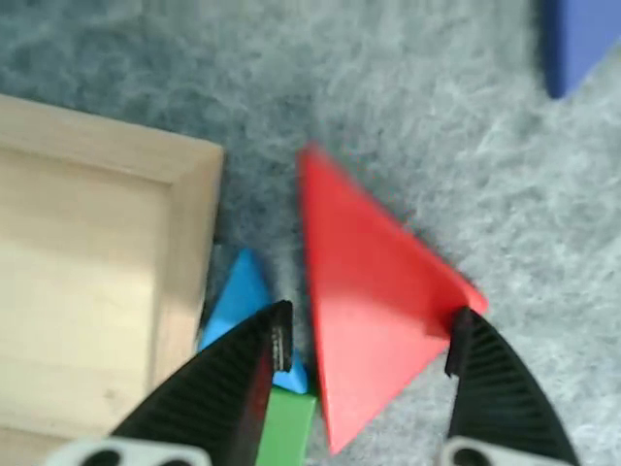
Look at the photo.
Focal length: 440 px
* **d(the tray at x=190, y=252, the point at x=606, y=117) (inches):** 4.2
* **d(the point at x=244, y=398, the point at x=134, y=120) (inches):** 2.8
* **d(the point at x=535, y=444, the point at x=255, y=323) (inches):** 2.5
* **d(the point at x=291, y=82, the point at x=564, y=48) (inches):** 2.3
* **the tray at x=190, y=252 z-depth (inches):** 4.4
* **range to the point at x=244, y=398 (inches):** 3.4
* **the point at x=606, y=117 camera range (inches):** 4.1
